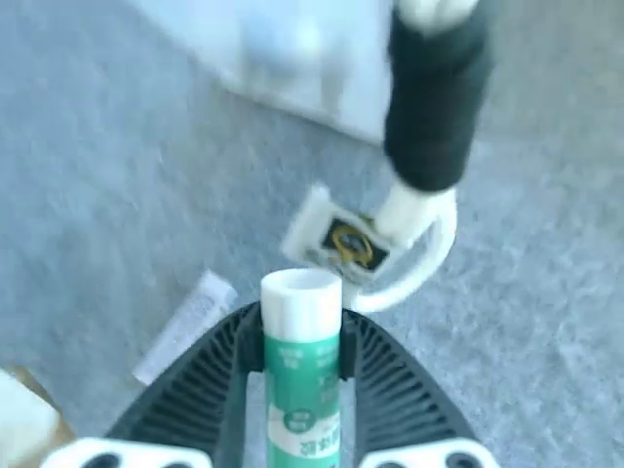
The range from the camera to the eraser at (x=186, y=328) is 9.0 inches.
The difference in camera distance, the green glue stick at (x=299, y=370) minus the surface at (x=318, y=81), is -6.6 inches.
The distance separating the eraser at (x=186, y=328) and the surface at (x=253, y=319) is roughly 4.8 inches.
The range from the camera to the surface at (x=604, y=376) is 8.3 inches.
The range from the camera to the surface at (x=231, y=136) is 10.6 inches.
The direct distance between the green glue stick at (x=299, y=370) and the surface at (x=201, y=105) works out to 8.4 inches.
